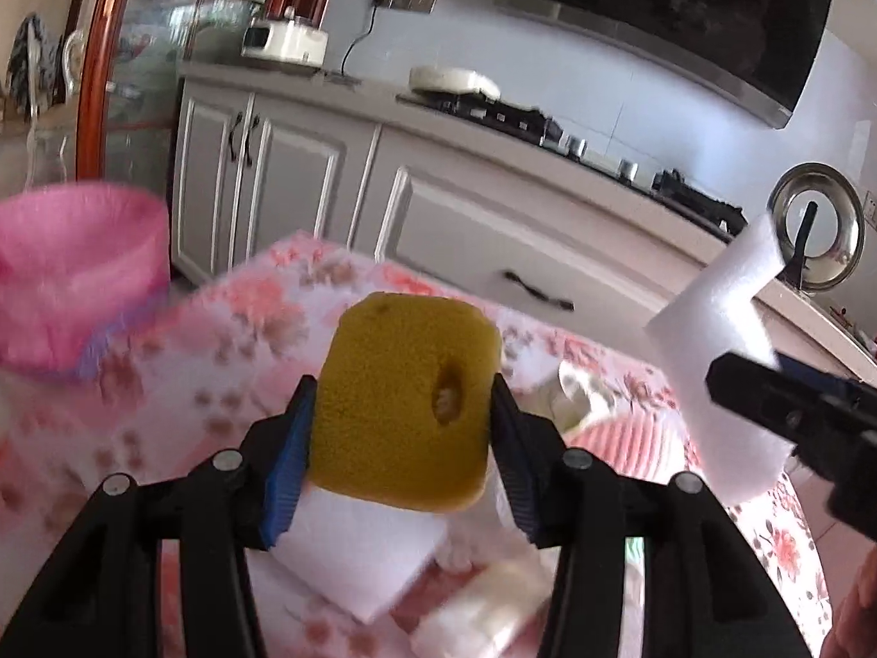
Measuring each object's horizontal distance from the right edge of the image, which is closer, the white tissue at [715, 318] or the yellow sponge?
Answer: the white tissue
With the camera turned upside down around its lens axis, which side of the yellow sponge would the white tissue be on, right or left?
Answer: left
